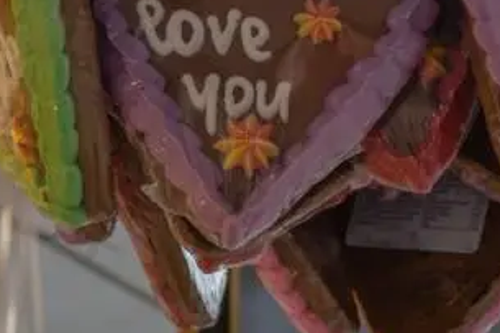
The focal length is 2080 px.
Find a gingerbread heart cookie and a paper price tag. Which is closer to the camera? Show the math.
Gingerbread heart cookie: at (17, 23), depth ~ 76.2 cm
Paper price tag: at (420, 220), depth ~ 90.4 cm
Depths: 76.2 < 90.4
Closer to the camera: gingerbread heart cookie
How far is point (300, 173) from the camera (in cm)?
76.6
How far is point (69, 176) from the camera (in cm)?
76.2
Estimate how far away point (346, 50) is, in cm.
77.5
